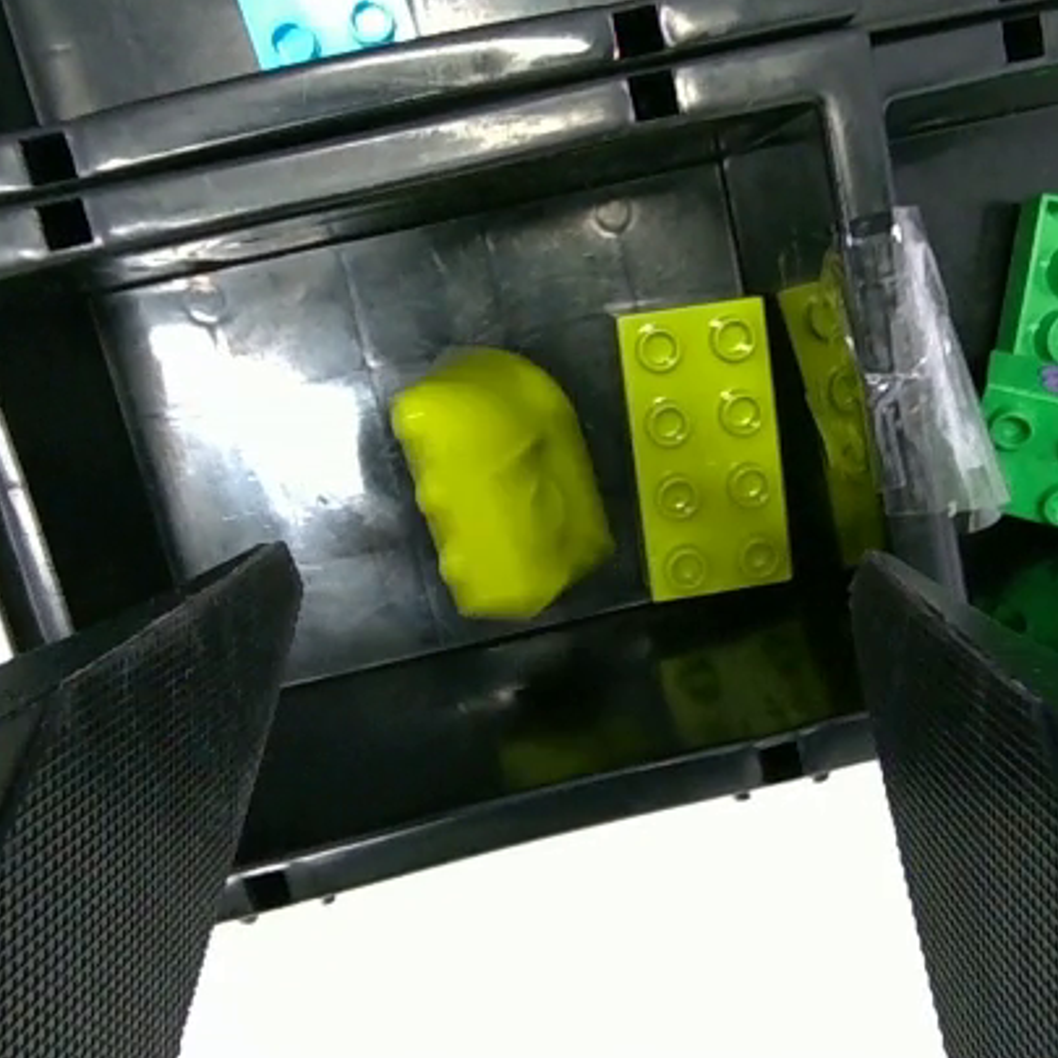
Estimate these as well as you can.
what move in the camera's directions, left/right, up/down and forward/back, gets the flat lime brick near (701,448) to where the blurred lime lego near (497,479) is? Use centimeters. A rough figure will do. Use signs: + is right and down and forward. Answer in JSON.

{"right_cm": -4, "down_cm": 1, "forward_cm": -2}

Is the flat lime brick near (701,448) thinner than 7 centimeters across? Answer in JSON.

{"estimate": true}

